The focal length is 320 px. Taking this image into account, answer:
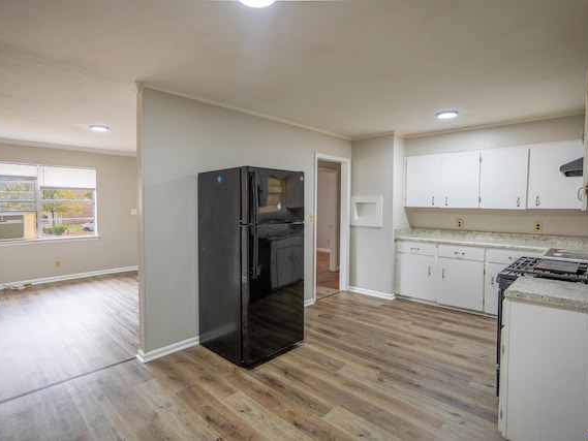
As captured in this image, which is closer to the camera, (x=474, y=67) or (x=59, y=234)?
(x=474, y=67)

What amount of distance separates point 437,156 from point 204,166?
3215 mm

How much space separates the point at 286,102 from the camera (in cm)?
327

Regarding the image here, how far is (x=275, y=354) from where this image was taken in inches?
118

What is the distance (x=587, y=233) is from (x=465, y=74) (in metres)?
2.67

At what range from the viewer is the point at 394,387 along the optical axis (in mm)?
2478

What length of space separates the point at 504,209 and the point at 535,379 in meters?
2.97

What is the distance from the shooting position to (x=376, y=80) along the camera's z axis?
8.76 ft

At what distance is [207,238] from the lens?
3052 millimetres

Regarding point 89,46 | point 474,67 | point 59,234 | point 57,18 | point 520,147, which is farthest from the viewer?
point 59,234

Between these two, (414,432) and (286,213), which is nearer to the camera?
(414,432)

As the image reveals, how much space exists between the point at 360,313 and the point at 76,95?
388cm

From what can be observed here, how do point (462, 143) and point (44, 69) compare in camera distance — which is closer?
point (44, 69)

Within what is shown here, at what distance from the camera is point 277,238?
290 centimetres

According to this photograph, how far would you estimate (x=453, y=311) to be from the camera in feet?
13.8

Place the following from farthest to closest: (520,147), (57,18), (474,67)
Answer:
(520,147) → (474,67) → (57,18)

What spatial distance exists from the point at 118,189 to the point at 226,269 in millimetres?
4649

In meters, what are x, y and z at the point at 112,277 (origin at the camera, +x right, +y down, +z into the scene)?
(-3.43, 1.07, 5.98)

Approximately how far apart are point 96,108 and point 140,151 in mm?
1193

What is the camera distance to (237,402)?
228 cm

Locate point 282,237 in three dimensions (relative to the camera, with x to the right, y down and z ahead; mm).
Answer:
(-107, 151, 2945)

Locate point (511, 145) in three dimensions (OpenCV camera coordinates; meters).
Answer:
(2.67, -0.93, 4.05)

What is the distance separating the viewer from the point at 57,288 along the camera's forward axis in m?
5.19
